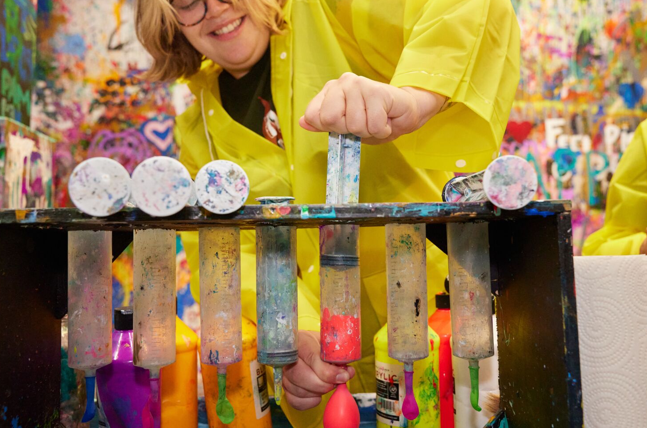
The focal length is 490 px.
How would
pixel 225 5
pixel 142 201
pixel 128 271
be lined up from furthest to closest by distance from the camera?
pixel 128 271 → pixel 225 5 → pixel 142 201

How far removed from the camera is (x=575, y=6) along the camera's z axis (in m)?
2.26

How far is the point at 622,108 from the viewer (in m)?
2.29

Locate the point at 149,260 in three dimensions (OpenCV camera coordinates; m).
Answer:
(-0.27, 0.07, 0.78)

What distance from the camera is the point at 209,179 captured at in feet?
2.00

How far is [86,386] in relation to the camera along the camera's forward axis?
0.85 meters

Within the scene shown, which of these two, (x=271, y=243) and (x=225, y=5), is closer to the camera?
(x=271, y=243)

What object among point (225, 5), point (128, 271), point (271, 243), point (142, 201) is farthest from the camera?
point (128, 271)

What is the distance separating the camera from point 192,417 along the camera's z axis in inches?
37.8

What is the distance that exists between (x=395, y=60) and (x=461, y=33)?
0.26m

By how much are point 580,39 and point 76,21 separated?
2.24 meters

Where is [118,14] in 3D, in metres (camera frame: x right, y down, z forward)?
(-0.87, -0.85, 2.11)

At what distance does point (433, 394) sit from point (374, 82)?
569mm

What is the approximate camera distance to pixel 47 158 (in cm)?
191

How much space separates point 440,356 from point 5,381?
2.36 feet

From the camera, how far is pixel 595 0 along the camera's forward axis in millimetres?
2270

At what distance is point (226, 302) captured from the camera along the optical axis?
78 centimetres

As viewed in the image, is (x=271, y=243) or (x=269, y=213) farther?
(x=271, y=243)

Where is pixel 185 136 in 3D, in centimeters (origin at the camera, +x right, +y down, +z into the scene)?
(-39, -22, 141)

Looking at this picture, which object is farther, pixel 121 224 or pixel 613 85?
pixel 613 85

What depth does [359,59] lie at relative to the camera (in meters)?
1.21

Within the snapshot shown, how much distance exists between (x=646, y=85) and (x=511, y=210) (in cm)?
219

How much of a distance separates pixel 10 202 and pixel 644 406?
1.73 metres
